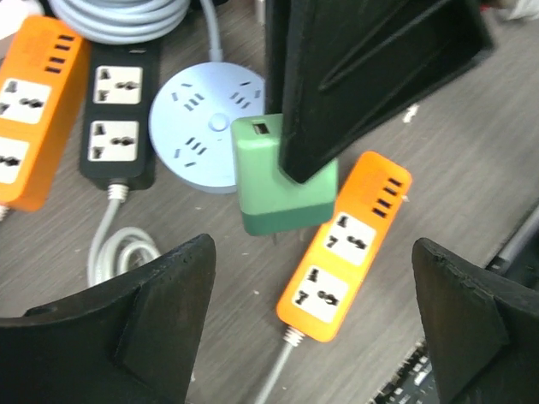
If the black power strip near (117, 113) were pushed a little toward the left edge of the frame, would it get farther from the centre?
yes

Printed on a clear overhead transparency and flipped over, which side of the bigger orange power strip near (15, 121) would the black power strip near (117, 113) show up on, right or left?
left

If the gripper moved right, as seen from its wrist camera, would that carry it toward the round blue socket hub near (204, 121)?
no

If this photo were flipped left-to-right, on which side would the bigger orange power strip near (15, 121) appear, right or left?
right

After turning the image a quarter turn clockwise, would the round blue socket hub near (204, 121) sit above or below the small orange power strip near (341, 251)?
above

